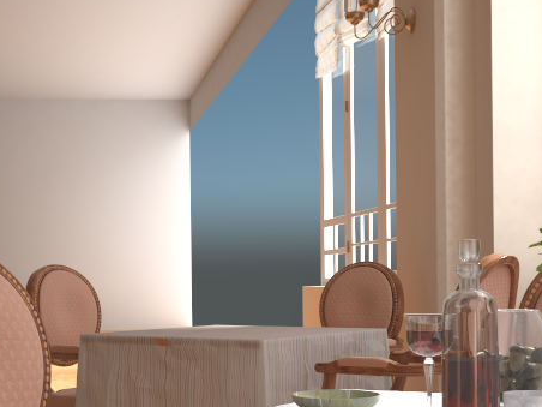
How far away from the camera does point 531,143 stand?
419 cm

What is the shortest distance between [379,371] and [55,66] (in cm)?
1317

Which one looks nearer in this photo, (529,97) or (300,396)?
(300,396)

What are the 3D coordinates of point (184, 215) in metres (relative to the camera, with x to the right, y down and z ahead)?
(-1.52, 0.21, 18.58)

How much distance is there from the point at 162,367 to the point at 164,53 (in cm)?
1182

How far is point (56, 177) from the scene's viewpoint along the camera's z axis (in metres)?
18.2

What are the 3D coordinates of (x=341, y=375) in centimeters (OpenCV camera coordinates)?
(23, 57, 355)

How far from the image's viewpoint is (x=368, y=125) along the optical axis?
718 centimetres

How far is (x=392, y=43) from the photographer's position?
6.67 meters

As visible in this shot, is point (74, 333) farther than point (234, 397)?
Yes

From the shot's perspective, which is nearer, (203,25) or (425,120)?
(425,120)

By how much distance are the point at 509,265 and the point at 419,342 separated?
2029 millimetres

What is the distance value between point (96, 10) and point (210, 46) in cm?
240

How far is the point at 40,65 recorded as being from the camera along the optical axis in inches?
610

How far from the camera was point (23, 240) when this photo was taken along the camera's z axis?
18026mm

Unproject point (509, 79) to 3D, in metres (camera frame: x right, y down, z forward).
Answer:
(0.91, -0.47, 4.19)

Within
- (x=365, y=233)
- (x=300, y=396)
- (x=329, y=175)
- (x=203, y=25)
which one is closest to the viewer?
(x=300, y=396)

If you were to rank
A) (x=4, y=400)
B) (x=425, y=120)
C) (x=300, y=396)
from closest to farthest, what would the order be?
(x=300, y=396) < (x=4, y=400) < (x=425, y=120)

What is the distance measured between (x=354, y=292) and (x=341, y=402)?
3138 mm

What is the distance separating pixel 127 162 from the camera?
1846 cm

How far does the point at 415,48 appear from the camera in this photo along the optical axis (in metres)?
4.61

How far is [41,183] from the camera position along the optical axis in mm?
18166

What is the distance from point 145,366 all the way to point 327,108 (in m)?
5.08
